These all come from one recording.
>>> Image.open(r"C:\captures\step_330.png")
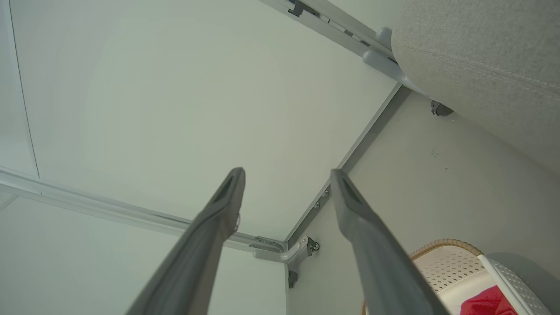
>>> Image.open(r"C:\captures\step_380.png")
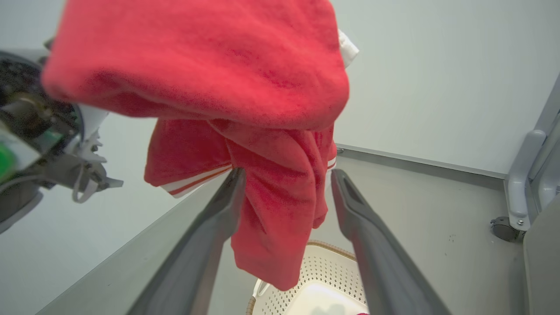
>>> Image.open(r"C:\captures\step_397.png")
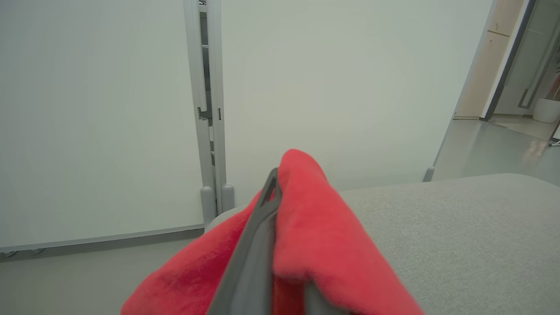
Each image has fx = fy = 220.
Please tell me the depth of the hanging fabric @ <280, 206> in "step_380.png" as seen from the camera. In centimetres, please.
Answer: About 12.2 cm.
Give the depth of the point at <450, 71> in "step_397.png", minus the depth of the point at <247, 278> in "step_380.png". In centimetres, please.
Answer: 20.2 cm.
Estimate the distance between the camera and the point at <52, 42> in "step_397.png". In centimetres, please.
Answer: About 46.7 cm.
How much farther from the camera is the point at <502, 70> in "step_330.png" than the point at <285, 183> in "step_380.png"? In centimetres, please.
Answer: 7.7 cm.
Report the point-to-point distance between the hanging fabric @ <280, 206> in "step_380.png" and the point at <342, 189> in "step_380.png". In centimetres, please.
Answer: About 4.2 cm.
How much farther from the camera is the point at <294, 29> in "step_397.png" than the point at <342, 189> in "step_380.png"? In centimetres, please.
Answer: 50.9 cm.
